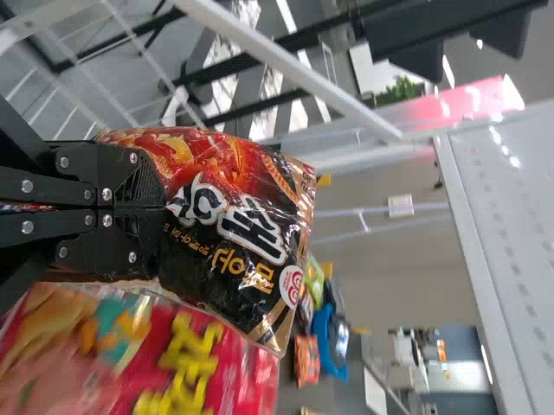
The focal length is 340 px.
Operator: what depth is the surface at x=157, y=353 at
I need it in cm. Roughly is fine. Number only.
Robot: 26
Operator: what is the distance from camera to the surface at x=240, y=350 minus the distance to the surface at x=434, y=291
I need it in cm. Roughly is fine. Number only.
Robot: -134
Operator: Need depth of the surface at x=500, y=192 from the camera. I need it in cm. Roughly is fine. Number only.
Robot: 30
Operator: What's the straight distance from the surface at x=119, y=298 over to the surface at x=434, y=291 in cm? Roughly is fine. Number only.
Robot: 164
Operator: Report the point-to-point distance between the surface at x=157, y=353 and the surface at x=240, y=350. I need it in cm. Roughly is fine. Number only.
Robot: 6
